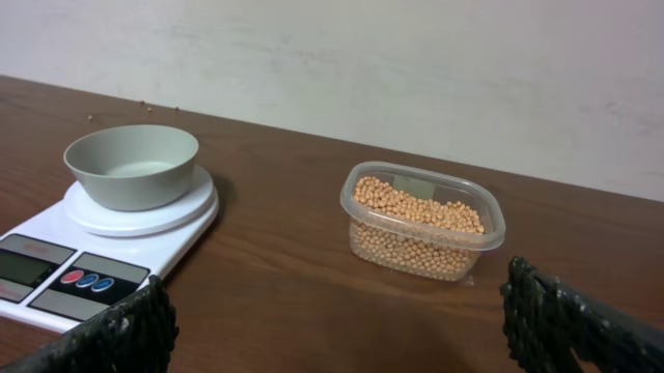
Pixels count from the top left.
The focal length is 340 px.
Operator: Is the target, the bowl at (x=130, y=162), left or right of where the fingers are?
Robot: From what I can see, left.
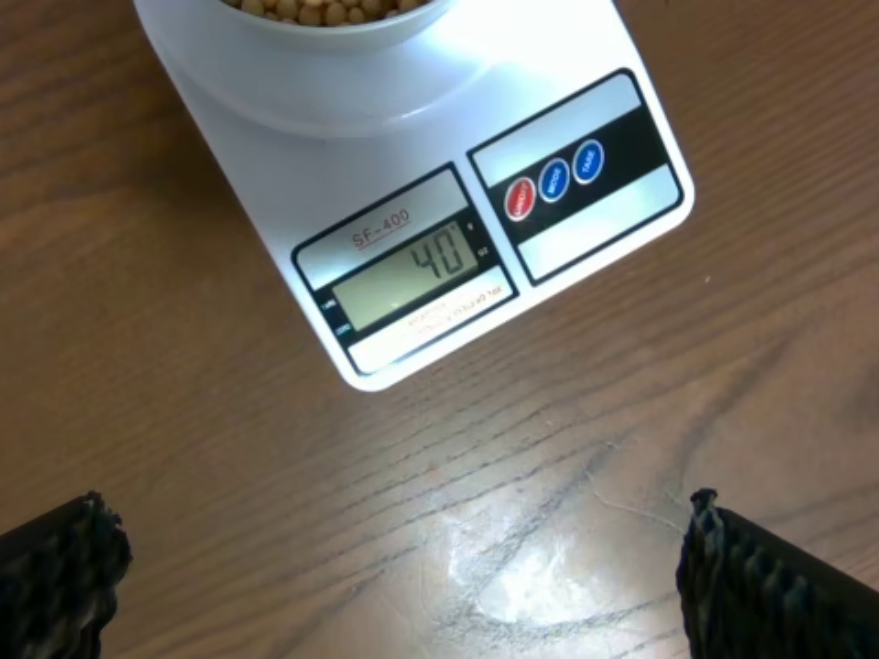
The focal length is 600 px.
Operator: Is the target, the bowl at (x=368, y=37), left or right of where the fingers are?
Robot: From what I can see, left.
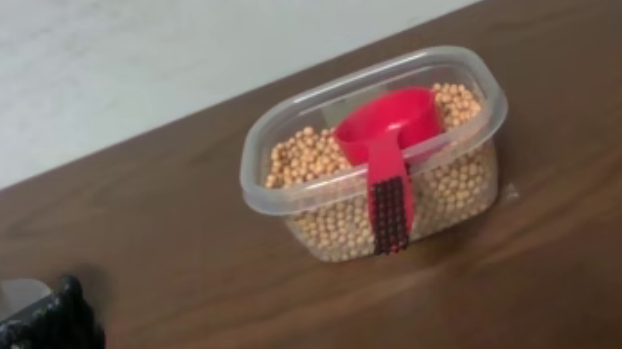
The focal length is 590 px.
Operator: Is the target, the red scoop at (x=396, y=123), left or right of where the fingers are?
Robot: From what I can see, right.
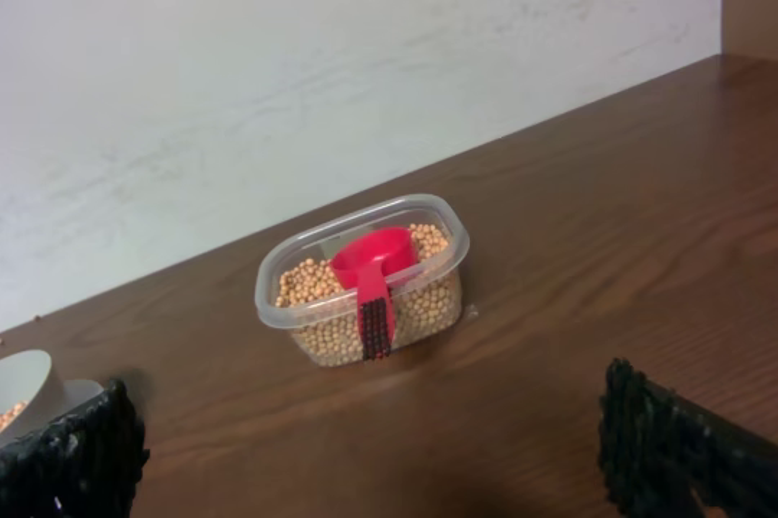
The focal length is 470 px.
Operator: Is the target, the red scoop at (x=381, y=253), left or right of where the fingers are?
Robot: From what I can see, right.
